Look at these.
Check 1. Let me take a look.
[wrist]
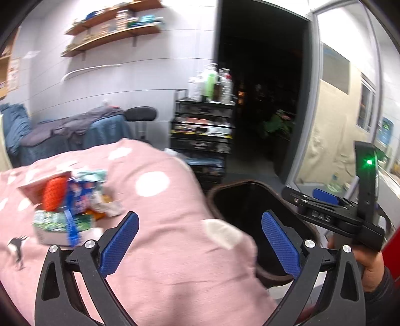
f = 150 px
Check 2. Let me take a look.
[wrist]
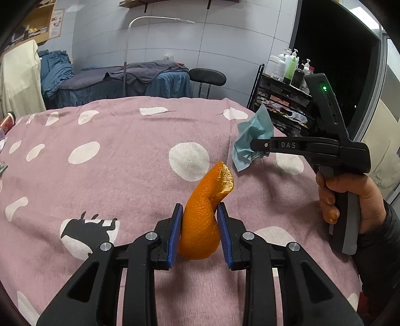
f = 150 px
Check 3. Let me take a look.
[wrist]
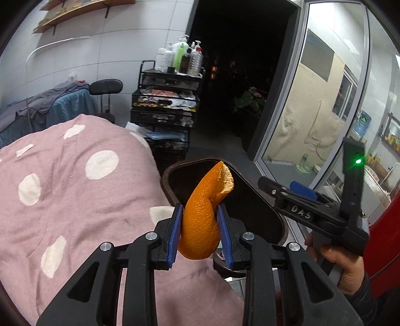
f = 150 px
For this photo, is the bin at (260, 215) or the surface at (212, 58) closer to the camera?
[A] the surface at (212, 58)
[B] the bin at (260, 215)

B

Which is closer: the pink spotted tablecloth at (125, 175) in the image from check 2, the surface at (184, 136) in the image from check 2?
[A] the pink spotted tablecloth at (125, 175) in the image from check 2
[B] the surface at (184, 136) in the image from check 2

A

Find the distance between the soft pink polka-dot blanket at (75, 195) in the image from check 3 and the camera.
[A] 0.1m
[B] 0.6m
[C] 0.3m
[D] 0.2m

D

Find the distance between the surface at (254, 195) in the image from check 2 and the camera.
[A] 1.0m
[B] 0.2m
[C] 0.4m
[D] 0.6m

B

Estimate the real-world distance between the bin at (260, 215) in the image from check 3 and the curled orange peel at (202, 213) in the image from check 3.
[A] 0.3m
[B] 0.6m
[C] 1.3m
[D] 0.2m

A

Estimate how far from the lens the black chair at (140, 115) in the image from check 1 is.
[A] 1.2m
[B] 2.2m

A

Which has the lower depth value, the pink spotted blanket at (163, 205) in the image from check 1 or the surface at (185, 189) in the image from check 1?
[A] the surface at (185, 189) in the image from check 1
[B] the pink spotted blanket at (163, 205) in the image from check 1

B

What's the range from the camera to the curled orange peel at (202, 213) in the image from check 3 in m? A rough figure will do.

0.1m

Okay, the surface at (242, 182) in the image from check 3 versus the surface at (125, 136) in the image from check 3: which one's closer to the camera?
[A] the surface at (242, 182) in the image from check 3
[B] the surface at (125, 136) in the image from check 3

B

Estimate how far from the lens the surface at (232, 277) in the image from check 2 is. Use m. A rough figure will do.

0.1m

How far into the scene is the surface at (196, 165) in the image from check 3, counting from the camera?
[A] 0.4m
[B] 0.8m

A

